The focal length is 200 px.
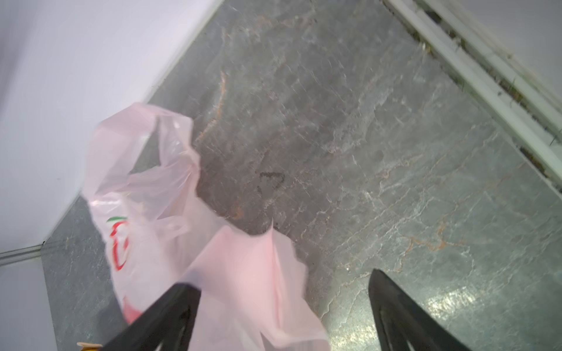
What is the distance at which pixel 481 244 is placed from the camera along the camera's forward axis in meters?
0.188

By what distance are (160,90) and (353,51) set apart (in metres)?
0.357

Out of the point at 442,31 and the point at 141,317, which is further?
the point at 442,31

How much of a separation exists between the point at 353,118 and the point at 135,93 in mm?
431

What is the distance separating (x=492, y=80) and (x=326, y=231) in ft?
0.718

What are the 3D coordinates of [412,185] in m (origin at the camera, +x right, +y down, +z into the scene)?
(0.141, 0.014, 0.212)

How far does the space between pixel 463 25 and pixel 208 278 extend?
310 mm

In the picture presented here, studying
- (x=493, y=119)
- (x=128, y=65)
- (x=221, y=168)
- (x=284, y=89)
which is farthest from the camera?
(x=128, y=65)

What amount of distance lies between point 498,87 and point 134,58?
51.4 centimetres

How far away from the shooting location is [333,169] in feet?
0.809

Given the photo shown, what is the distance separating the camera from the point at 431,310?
20.3 cm

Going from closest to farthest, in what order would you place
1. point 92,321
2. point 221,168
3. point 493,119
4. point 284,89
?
1. point 493,119
2. point 284,89
3. point 221,168
4. point 92,321

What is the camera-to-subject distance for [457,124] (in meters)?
0.198

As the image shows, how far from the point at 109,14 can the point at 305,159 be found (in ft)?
1.177

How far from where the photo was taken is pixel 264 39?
292 mm

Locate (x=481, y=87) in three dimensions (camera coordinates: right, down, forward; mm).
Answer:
(195, -77, 192)

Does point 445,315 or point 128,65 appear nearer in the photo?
point 445,315

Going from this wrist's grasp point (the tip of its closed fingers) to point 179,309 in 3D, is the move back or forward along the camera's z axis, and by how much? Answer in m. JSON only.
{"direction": "back", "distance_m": 0.018}

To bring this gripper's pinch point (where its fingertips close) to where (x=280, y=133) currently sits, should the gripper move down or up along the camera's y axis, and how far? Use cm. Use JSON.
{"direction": "up", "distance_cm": 10.1}

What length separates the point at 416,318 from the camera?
6.5 cm

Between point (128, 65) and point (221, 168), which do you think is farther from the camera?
point (128, 65)

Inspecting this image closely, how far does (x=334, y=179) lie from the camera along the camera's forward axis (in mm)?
246

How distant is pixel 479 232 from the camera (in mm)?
189

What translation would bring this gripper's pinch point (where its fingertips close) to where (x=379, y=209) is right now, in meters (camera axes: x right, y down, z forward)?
(0.111, -0.010, 0.130)

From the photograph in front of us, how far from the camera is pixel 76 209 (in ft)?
1.778

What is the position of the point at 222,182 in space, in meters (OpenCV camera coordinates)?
(-0.096, 0.016, 0.318)

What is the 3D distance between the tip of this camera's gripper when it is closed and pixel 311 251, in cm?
17.1
